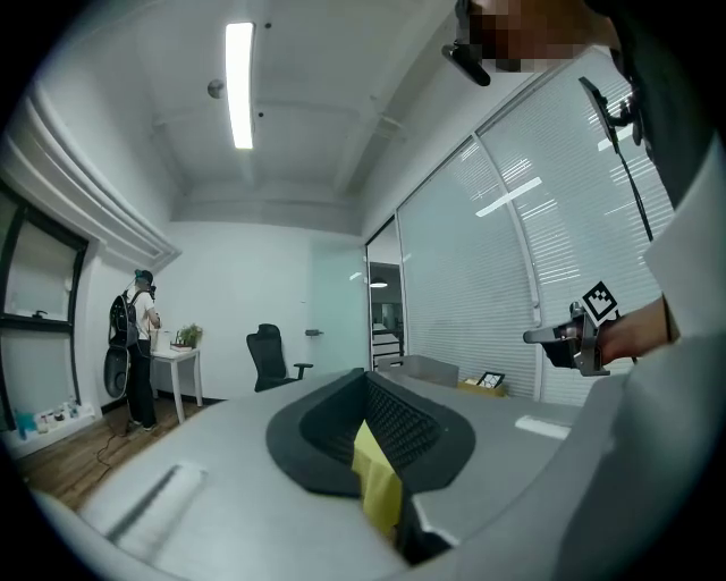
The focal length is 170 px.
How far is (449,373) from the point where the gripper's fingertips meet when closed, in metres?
0.702

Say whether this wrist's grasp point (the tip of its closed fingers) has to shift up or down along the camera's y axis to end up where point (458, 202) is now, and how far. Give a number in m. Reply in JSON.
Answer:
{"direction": "up", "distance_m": 0.690}

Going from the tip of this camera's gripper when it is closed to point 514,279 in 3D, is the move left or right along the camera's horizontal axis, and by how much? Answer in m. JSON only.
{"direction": "right", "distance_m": 0.837}

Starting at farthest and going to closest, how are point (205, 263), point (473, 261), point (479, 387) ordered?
point (205, 263)
point (473, 261)
point (479, 387)

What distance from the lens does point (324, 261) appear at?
252.7cm

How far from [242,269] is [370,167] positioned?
8.587ft

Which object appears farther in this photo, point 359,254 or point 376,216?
point 359,254

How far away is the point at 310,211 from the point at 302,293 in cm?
140.9

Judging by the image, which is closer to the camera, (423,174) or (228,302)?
(423,174)

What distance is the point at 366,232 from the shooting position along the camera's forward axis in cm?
272.9

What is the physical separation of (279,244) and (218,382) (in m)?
2.127

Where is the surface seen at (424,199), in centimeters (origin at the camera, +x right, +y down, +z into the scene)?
(58.8, -83.1, 146.9)

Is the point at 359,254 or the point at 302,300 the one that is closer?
the point at 302,300

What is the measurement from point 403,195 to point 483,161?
3.249 ft

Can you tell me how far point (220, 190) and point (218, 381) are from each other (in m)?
2.990

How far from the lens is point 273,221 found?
241.7cm

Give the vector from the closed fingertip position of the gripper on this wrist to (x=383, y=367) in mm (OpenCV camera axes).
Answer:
(108, 387, 769)

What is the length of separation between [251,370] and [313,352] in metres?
0.883

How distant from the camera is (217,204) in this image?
2119 millimetres

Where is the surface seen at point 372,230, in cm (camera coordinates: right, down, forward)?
(15.0, -84.9, 252.8)

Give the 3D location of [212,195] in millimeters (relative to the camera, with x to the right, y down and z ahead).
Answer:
(-2505, -1521, 2108)

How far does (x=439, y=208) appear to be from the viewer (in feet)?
4.273

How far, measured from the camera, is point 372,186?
8.500 feet

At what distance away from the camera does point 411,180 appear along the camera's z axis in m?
1.645

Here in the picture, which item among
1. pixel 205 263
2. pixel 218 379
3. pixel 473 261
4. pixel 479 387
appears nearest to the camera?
pixel 479 387

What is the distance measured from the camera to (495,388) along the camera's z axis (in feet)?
2.200

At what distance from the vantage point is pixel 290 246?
2.390 meters
